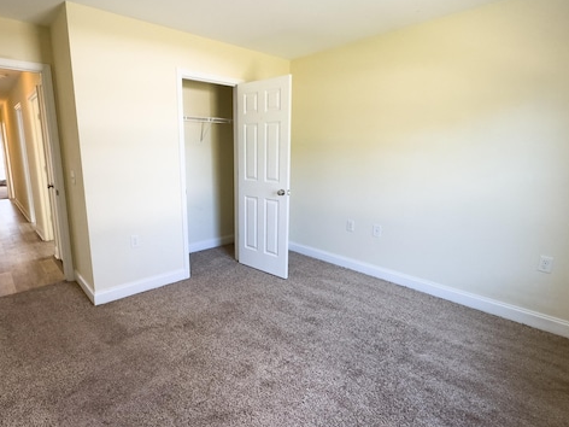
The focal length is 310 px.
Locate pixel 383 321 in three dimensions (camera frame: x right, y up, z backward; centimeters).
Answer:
(77, -86, -264)

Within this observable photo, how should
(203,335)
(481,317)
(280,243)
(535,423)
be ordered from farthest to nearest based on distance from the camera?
(280,243) > (481,317) > (203,335) > (535,423)

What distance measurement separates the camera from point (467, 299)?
295cm

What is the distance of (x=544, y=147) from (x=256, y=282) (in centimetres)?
256

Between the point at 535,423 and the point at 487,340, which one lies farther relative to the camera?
the point at 487,340

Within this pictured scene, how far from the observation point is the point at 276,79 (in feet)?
9.94

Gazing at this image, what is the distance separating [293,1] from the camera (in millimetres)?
2324

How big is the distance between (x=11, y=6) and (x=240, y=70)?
2023 mm

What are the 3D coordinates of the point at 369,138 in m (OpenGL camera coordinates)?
(0.84, 0.78, -3.32)

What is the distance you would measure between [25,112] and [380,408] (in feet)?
18.1

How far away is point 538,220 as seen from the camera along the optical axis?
2570mm

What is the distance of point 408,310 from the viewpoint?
2834 mm

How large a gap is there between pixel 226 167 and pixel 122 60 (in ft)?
6.43

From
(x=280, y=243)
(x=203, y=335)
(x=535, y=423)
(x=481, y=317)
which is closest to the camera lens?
(x=535, y=423)

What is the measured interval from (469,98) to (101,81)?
2986 mm

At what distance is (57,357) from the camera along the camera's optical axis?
1935 millimetres

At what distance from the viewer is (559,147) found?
2.42 m

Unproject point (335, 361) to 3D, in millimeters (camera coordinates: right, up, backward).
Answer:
(312, -958, -2120)

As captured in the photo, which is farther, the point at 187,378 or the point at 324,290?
the point at 324,290

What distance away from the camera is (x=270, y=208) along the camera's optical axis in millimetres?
3338

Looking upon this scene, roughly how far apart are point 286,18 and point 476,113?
174 centimetres

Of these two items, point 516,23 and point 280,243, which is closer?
point 516,23

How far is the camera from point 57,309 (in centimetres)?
250
